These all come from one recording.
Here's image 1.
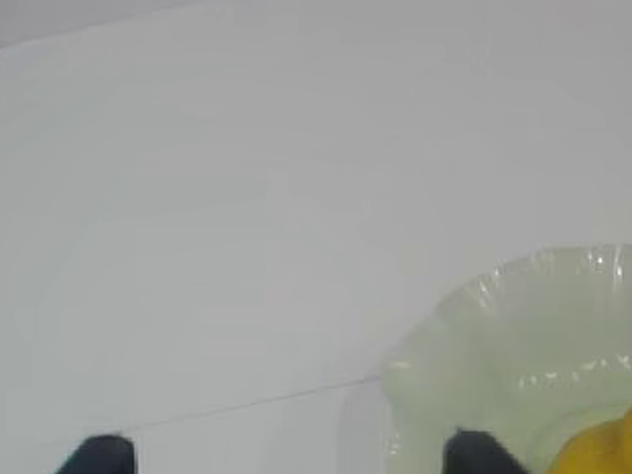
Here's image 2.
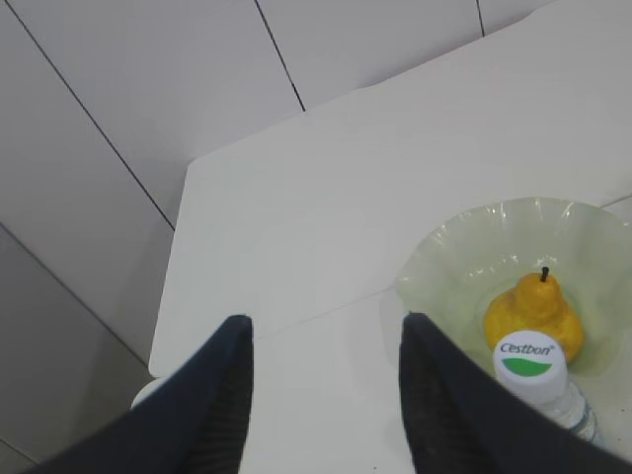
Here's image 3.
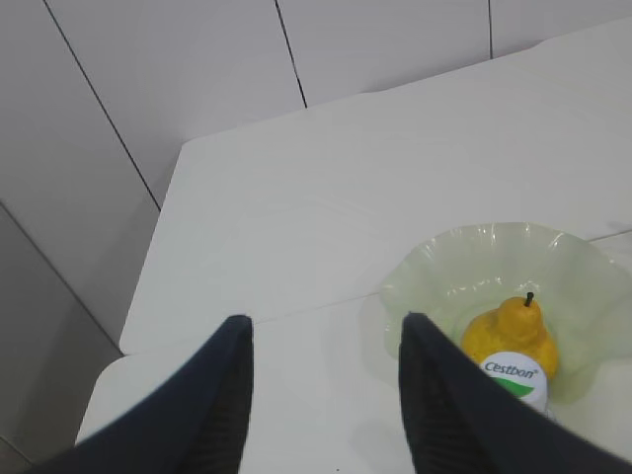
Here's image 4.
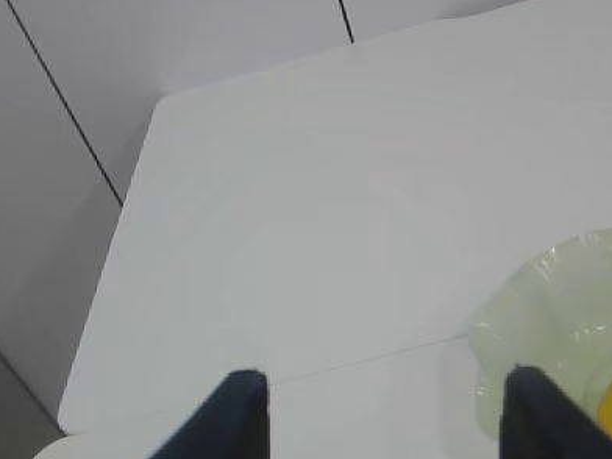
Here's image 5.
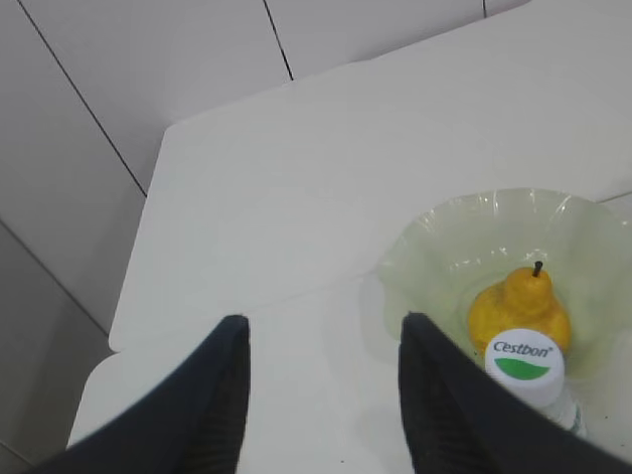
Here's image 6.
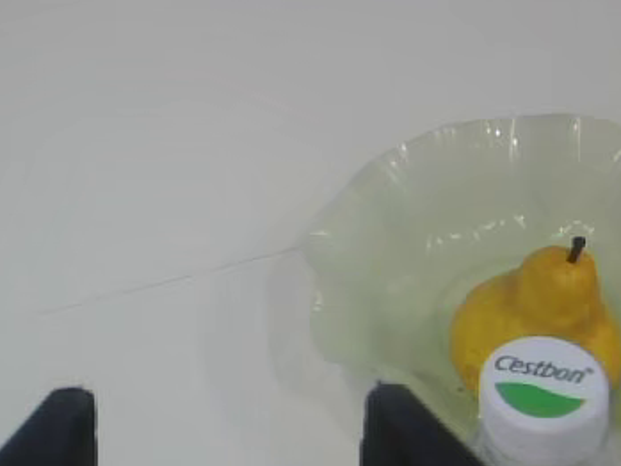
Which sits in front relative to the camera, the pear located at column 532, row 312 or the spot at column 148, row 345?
the pear located at column 532, row 312
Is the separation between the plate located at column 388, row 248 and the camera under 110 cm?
yes
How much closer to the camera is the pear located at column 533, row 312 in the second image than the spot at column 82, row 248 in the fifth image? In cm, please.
81.5 cm
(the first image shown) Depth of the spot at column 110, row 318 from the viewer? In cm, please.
64.6 cm
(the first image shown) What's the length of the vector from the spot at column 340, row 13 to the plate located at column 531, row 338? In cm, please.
51.9 cm
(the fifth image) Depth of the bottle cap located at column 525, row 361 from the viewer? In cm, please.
21.6 cm
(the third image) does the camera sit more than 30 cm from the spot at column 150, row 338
yes
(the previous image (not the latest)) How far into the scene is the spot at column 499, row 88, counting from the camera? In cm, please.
74.4 cm
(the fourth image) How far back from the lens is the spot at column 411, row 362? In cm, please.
54.1 cm
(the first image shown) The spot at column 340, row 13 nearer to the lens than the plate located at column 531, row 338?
no
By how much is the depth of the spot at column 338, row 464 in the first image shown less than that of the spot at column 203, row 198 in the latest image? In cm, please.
8.1 cm
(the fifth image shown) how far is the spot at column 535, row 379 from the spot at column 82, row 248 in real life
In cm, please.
118.3 cm
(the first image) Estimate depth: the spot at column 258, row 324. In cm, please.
61.7 cm
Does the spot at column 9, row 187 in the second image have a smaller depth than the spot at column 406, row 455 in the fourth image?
no
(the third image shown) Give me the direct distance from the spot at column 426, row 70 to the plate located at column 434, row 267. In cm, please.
64.5 cm
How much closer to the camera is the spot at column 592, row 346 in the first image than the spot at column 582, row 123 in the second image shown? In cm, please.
13.4 cm
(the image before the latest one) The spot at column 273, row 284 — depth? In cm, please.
56.8 cm
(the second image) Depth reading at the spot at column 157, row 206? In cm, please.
113.3 cm
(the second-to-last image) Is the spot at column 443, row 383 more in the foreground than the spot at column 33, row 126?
yes
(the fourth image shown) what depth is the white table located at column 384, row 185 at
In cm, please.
73.9 cm
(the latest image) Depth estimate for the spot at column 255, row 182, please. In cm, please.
60.2 cm
